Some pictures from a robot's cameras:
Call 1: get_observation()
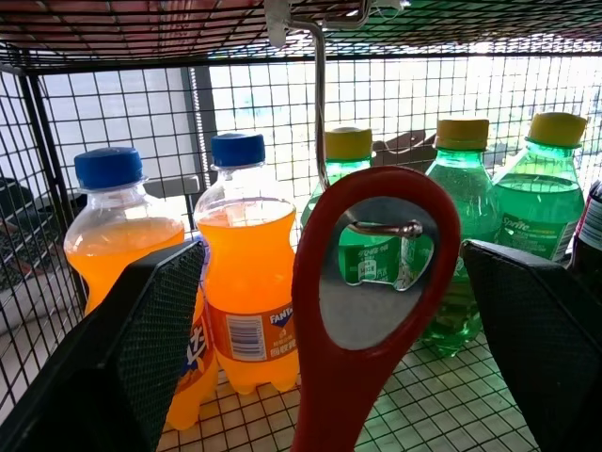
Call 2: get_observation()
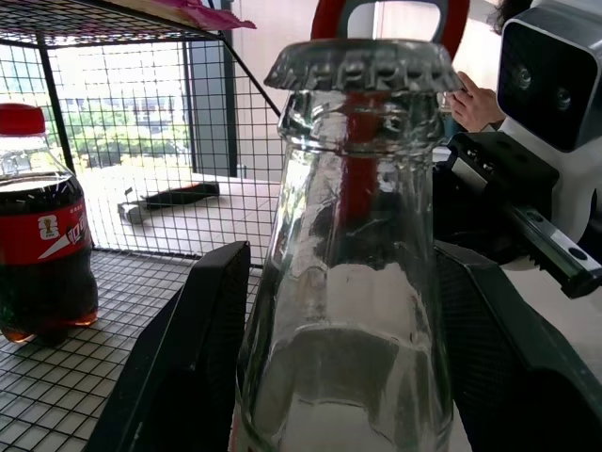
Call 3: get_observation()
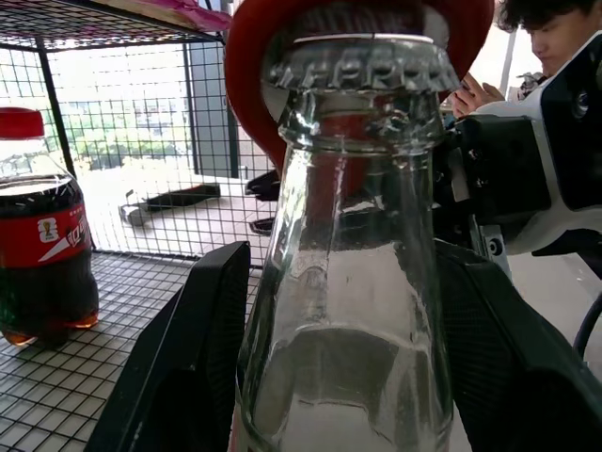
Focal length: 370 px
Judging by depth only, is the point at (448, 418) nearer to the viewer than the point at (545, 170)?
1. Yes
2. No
1.
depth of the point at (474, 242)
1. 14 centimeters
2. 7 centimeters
1.
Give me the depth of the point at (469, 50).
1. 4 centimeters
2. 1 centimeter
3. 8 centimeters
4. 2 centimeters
3.
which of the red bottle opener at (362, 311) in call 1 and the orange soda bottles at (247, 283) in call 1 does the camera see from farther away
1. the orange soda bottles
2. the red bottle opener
1.
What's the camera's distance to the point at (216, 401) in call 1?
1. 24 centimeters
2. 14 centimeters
1.
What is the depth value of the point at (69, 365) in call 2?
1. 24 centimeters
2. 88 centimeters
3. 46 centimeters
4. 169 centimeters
1.
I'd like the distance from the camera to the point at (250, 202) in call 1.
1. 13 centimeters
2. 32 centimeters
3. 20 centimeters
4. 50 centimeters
3.
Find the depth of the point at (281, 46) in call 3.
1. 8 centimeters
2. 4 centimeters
1.
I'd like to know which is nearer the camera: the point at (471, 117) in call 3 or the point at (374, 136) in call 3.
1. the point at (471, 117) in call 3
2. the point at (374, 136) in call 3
2.
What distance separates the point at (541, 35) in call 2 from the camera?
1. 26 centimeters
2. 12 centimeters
2.
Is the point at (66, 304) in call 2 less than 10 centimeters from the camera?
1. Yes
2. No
2.
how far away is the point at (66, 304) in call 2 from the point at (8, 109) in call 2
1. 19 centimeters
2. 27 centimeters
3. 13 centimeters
3.
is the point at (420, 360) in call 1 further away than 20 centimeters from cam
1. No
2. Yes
2.
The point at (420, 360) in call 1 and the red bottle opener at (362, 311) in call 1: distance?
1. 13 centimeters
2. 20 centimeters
2.
